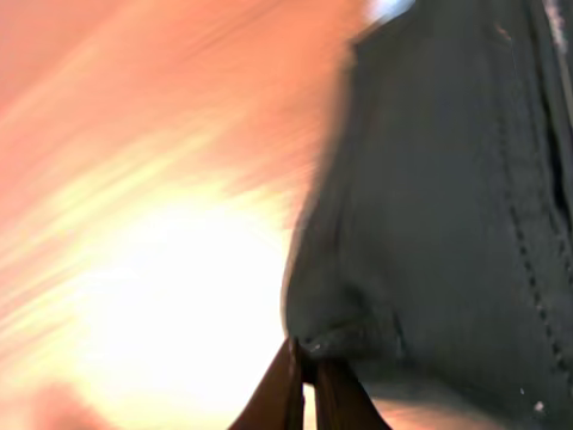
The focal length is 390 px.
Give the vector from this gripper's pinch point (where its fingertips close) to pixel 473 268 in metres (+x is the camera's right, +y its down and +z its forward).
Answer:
(0.103, -0.003, 0.125)

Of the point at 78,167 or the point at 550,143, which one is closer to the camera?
the point at 550,143

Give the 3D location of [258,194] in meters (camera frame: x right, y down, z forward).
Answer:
(-0.020, -0.015, 0.290)

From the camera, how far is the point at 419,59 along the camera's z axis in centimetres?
23.8

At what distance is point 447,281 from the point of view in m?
0.23

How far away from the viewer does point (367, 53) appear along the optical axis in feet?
0.83

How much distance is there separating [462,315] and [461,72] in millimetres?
147

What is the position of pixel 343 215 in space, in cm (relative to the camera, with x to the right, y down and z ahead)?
(3.8, 0.0, 25.7)

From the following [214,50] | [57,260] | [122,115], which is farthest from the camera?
[57,260]

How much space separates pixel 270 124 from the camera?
0.29 m

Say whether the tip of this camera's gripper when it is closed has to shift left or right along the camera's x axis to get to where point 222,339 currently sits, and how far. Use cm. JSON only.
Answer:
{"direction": "left", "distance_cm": 5.5}

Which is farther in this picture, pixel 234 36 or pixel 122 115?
pixel 122 115

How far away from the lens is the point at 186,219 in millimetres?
322

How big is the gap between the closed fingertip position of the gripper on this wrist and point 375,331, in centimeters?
16.1

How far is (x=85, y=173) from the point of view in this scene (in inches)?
15.35

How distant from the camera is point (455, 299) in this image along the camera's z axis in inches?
8.78

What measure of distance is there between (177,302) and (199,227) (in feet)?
0.21

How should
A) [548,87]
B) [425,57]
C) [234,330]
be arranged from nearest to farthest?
[548,87], [425,57], [234,330]

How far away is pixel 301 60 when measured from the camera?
0.28 metres

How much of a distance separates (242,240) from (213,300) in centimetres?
5.3

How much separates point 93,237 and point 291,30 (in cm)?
26.0

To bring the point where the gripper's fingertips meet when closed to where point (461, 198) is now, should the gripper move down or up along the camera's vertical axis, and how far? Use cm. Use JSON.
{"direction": "up", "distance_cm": 4.4}

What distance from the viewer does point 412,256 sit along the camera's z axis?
9.30 inches

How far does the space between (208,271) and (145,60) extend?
0.20 meters

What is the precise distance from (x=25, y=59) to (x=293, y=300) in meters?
0.39

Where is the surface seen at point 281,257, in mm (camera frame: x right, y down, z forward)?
(-3, 30, 277)

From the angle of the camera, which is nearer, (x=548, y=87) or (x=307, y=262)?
(x=548, y=87)
